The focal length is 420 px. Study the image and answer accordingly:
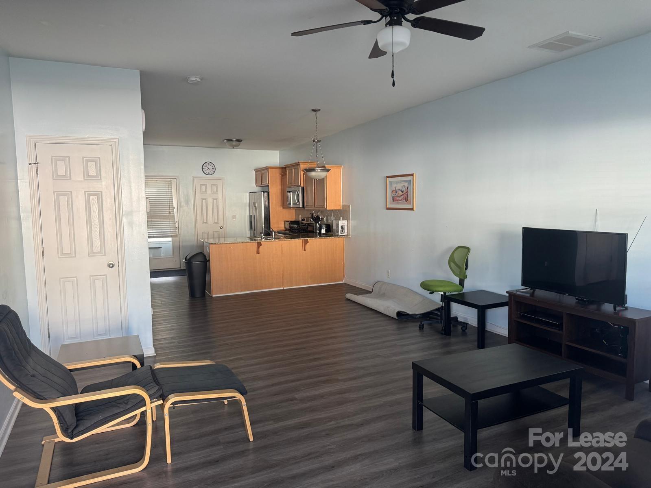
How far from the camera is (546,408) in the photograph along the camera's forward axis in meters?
2.74

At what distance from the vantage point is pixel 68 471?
2.49 meters

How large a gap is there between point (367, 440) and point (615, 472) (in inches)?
55.6

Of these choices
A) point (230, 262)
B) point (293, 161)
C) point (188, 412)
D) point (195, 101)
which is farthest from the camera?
point (293, 161)

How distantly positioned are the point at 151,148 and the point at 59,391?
8.36 meters

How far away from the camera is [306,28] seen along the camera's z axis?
332cm

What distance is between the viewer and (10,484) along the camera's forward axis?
2.39 metres

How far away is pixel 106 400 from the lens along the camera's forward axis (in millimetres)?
2666

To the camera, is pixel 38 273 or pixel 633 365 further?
pixel 38 273

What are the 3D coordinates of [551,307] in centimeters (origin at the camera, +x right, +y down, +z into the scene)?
(208, 58, 390)

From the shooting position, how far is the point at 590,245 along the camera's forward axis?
147 inches

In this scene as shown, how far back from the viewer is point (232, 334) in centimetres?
511

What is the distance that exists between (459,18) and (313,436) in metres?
3.20

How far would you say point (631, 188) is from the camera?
12.1 feet

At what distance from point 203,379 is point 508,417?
6.48 ft

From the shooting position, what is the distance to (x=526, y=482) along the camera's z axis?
4.82ft

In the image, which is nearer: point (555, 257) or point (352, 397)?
point (352, 397)

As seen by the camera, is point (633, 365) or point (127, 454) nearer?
point (127, 454)

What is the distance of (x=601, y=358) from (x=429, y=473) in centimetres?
223

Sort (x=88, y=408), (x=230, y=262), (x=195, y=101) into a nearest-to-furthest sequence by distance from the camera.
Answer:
(x=88, y=408) → (x=195, y=101) → (x=230, y=262)

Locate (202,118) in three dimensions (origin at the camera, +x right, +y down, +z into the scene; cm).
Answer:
(-197, -199, 675)

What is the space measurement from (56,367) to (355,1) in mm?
3080

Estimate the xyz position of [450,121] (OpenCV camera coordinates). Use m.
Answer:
(1.64, -1.61, 5.56)
